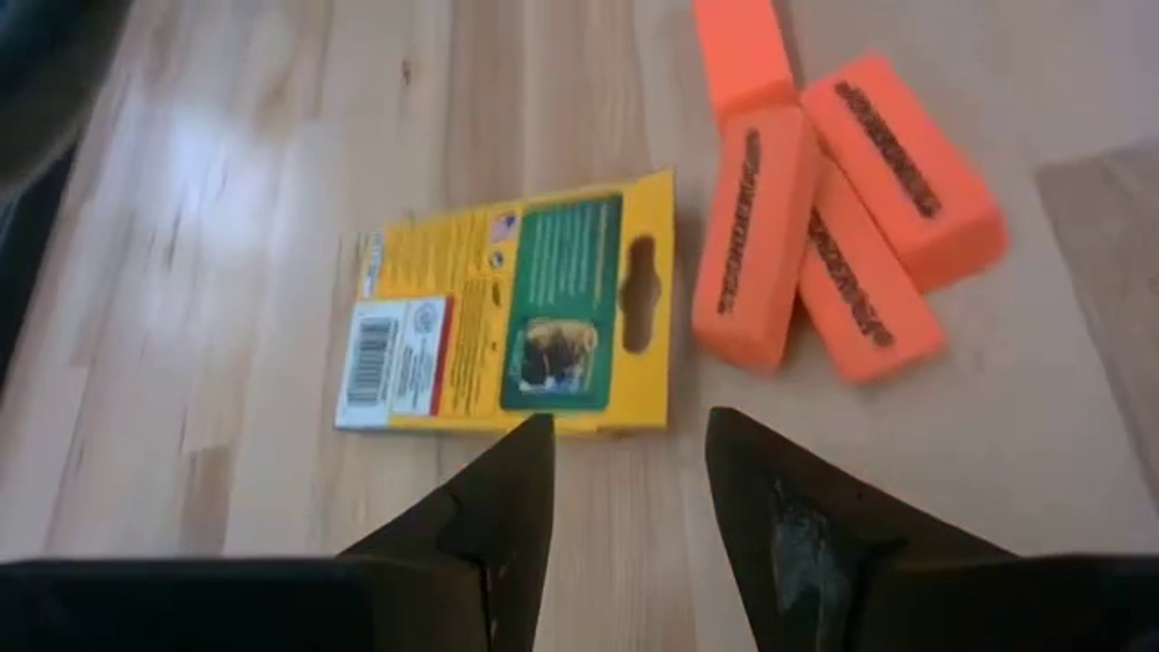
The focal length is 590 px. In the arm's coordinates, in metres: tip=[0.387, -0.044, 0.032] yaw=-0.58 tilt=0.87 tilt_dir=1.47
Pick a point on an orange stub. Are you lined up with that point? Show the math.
Orange stub: at (931, 205)
Going straight down, the gripper lands at: (707, 469)
Gap right in the image ≈ 0.058 m
Gap up in the image ≈ 0.051 m
Image right, in the arm's axes = (cos(yaw), sin(yaw)) = (cos(-0.58), sin(-0.58)) = (0.836, -0.548)
Image up, in the arm's axes = (-sin(yaw), cos(yaw)) = (0.548, 0.836)
Move = gap right * image right + gap up * image up = 0.058 * (0.836, -0.548) + 0.051 * (0.548, 0.836) = (0.076, 0.011) m
Goal = tip + move = (0.387, -0.044) + (0.076, 0.011) = (0.463, -0.033) m
Distance to move = sqrt(0.076^2 + 0.011^2) = 0.077 m
Lined up (within 0.02 m)? 0.077 >= 0.02, so no
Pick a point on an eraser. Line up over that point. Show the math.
Eraser: at (871, 316)
Going straight down, the gripper lands at: (707, 469)
Gap right in the image ≈ 0.042 m
Gap up in the image ≈ 0.029 m
Image right, in the arm's axes = (cos(yaw), sin(yaw)) = (cos(-0.58), sin(-0.58)) = (0.836, -0.548)
Image up, in the arm's axes = (-sin(yaw), cos(yaw)) = (0.548, 0.836)
Move = gap right * image right + gap up * image up = 0.042 * (0.836, -0.548) + 0.029 * (0.548, 0.836) = (0.051, 0.001) m
Goal = tip + move = (0.387, -0.044) + (0.051, 0.001) = (0.438, -0.043) m
Distance to move = sqrt(0.051^2 + 0.001^2) = 0.051 m
Lined up before the move (within 0.02 m)? 0.051 >= 0.02, so no
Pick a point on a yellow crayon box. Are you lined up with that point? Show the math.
Yellow crayon box: at (497, 335)
Going straight down, the gripper lands at: (707, 469)
Gap right in the image ≈ -0.056 m
Gap up in the image ≈ 0.041 m
Image right, in the arm's axes = (cos(yaw), sin(yaw)) = (cos(-0.58), sin(-0.58)) = (0.836, -0.548)
Image up, in the arm's axes = (-sin(yaw), cos(yaw)) = (0.548, 0.836)
Move = gap right * image right + gap up * image up = -0.056 * (0.836, -0.548) + 0.041 * (0.548, 0.836) = (-0.024, 0.065) m
Goal = tip + move = (0.387, -0.044) + (-0.024, 0.065) = (0.363, 0.021) m
Distance to move = sqrt((-0.024)^2 + 0.065^2) = 0.069 m
Lined up (within 0.02 m)? 0.069 >= 0.02, so no
